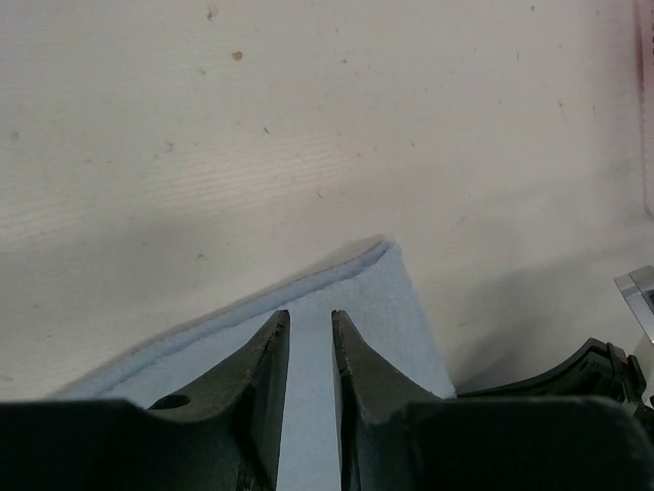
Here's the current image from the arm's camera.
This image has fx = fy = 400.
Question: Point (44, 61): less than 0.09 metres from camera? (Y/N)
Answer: N

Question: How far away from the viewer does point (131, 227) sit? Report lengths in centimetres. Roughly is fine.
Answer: About 23 centimetres

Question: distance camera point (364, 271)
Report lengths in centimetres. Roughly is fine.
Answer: About 28 centimetres

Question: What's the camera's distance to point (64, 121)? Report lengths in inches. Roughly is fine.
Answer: About 8 inches

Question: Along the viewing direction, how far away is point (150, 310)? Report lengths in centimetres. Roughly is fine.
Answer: About 24 centimetres

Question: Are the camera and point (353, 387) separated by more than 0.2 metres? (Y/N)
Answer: N

